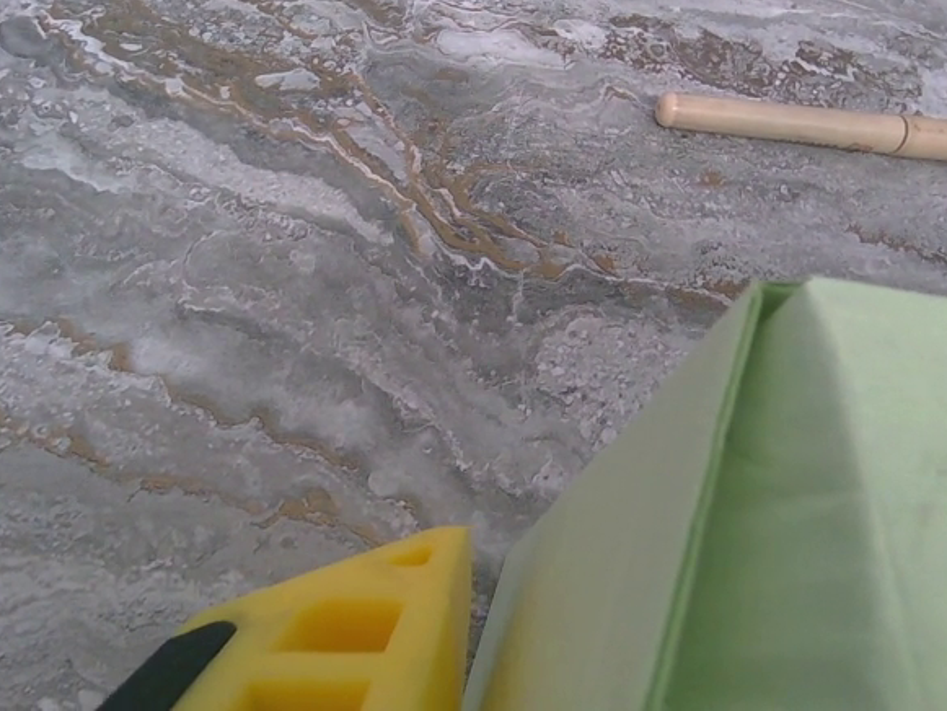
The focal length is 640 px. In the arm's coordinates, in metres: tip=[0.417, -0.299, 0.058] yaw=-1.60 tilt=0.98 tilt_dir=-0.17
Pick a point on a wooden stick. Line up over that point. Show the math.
Wooden stick: at (882, 132)
Going straight down, the gripper lands at: (486, 584)
Offset right in the image ≈ 0.122 m
Offset up in the image ≈ 0.135 m
Image right, in the arm's axes = (cos(yaw), sin(yaw)) = (cos(-1.60), sin(-1.60)) = (-0.029, -1.000)
Image up, in the arm's axes = (-sin(yaw), cos(yaw)) = (1.000, -0.029)
Move = offset right · image right + offset up · image up = 0.122 · (-0.029, -1.000) + 0.135 · (1.000, -0.029) = (0.131, -0.126) m
Target = tip + move = (0.417, -0.299) + (0.131, -0.126) = (0.548, -0.425) m
Distance to move = √(0.131² + (-0.126)²) = 0.182 m
Lined up before moving (within 0.02 m)? 0.182 ≥ 0.02, so no
